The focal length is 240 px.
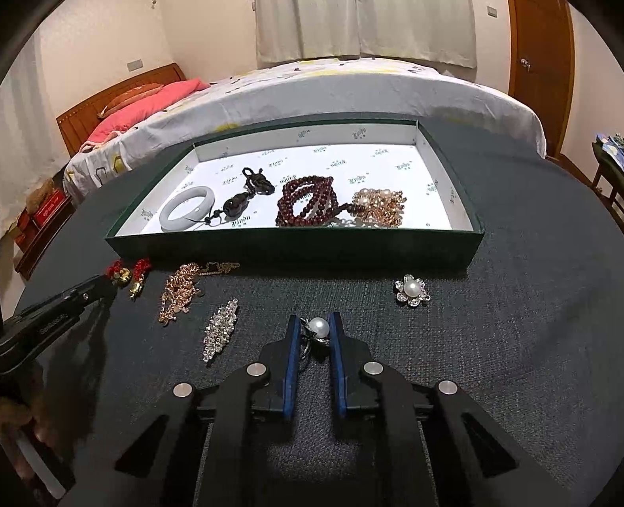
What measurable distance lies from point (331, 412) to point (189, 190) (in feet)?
0.89

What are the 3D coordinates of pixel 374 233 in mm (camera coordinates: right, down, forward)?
(35, -11, 133)

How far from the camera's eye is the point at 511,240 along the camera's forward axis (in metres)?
0.15

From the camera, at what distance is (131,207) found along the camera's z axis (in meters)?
0.22

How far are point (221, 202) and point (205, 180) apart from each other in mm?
79

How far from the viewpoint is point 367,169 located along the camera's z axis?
0.793 feet

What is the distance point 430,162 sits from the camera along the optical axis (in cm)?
22.2

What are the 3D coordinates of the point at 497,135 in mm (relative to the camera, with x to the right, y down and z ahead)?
(390, -256, 354)

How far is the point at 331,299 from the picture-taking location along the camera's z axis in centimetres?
14.6

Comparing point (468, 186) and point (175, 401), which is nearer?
point (175, 401)

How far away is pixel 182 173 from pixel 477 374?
0.39 meters

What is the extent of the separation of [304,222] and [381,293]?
0.08 m

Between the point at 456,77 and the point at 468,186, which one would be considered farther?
the point at 456,77

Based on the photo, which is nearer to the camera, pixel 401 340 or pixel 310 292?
pixel 401 340

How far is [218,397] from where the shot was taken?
0.194 feet

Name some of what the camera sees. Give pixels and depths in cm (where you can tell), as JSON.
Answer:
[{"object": "black pendant", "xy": [237, 205], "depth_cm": 21.2}, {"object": "pearl flower brooch", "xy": [412, 290], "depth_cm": 13.4}, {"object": "tray", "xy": [296, 251], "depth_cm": 15.6}, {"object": "crystal brooch", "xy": [220, 328], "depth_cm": 13.5}, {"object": "white bangle", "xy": [187, 213]}, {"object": "pearl ring", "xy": [320, 326]}]

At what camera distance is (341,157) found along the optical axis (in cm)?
26.8

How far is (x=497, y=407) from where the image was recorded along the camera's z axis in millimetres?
80
